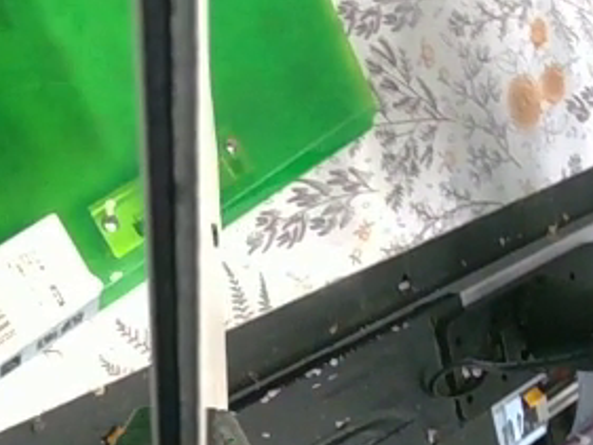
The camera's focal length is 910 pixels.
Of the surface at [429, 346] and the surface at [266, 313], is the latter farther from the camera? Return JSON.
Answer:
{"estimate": false}
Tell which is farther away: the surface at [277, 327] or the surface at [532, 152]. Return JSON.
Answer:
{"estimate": "surface at [532, 152]"}
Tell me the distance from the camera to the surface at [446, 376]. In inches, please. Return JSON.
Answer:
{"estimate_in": 23.5}
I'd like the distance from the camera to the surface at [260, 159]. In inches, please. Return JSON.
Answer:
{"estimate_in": 19.6}
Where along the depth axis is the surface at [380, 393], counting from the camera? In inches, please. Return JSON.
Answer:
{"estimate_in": 22.1}
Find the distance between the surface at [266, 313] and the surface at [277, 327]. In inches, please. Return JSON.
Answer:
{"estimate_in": 0.5}
